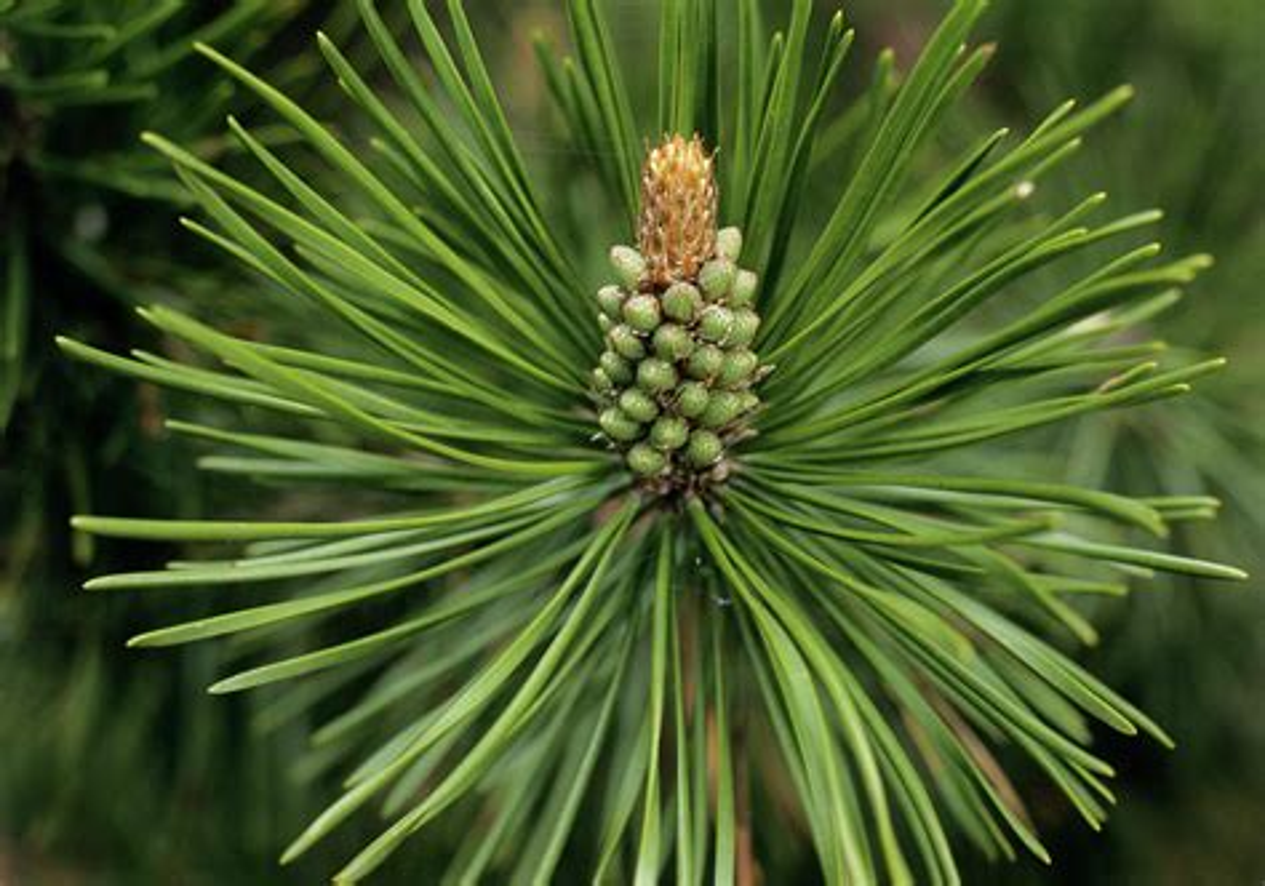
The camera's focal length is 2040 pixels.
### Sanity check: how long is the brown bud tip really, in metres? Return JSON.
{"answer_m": 0.019}

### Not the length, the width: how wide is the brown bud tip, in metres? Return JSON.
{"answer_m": 0.010}

